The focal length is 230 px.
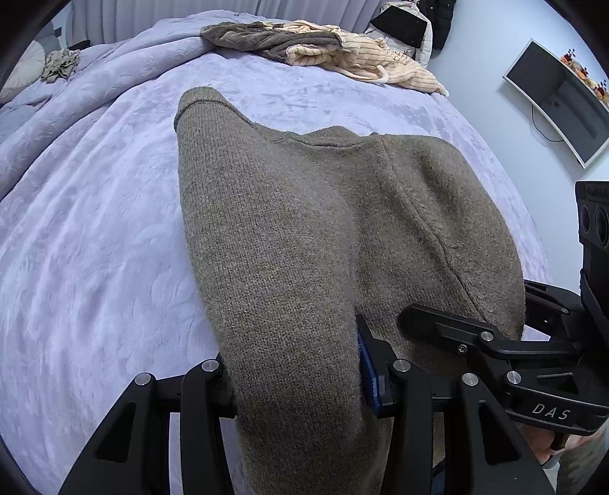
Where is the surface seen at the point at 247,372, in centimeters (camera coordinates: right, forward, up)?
(-1.9, 6.7, -3.6)

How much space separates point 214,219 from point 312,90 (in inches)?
16.58

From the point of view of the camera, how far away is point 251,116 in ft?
0.986

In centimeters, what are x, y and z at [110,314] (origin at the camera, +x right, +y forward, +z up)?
(-17.1, 14.7, -4.7)

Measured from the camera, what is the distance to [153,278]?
0.574 feet

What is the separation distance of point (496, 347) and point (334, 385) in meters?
0.071

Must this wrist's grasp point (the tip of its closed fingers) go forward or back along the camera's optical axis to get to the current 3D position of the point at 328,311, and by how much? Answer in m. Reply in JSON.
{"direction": "back", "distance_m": 0.046}

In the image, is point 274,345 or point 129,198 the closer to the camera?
point 274,345

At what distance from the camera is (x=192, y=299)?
17.6 centimetres

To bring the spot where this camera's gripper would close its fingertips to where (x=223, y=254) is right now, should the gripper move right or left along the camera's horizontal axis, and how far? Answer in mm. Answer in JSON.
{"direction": "left", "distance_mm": 29}

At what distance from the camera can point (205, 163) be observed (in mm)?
92

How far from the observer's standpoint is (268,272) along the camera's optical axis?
0.080 metres

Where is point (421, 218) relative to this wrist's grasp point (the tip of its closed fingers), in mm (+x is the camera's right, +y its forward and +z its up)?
(71, 1, 60)

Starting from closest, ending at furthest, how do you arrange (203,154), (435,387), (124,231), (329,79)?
(435,387), (203,154), (124,231), (329,79)

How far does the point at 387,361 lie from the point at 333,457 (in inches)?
1.69

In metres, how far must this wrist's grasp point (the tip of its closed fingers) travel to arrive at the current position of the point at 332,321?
0.050

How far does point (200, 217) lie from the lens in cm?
8.5

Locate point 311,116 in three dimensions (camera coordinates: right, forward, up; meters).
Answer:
(0.009, 0.335, 0.235)

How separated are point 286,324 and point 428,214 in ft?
0.369

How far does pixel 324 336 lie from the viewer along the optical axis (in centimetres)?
7.8

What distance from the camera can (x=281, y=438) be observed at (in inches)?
2.45

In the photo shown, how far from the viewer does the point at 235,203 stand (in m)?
0.087

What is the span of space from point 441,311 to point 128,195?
30.2 centimetres

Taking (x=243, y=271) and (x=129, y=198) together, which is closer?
(x=243, y=271)

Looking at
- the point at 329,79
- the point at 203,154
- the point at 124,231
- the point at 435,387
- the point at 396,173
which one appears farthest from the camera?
the point at 329,79

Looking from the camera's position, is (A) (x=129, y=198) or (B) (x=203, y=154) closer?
(B) (x=203, y=154)

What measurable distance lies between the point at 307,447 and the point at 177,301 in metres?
0.155
